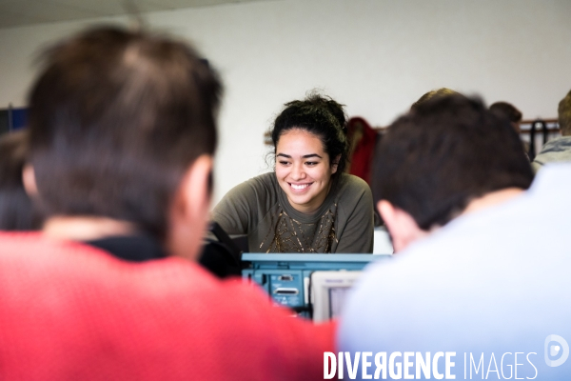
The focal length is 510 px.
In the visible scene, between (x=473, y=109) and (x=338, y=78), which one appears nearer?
(x=473, y=109)

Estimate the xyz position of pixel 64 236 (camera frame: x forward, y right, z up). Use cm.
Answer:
(47, -20, -4)

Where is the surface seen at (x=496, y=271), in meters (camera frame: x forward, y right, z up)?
(0.51, 0.21, -0.08)

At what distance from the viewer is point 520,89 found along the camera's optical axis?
3205 mm

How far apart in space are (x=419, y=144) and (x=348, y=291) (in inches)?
9.3

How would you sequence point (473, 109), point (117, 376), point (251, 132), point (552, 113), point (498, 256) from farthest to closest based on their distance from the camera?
point (251, 132)
point (552, 113)
point (473, 109)
point (498, 256)
point (117, 376)

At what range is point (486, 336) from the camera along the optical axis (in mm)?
523

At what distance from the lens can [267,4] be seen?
365cm

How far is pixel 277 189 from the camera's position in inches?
67.2

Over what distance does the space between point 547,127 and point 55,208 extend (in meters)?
3.27

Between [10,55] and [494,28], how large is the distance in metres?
3.72

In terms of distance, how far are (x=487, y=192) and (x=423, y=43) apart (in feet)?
9.81

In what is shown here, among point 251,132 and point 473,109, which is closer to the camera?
point 473,109

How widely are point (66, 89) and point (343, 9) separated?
3296 millimetres

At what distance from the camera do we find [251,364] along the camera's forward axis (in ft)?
1.46

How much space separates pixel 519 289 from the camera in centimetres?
51

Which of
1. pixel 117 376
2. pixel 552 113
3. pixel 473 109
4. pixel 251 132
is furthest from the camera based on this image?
pixel 251 132

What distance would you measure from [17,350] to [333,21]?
3406 millimetres

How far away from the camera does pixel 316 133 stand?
1.59m

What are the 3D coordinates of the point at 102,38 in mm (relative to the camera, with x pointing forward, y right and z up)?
(498, -178, 148)

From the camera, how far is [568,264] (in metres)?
0.53

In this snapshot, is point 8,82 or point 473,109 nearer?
point 473,109

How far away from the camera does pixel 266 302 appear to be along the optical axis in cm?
48
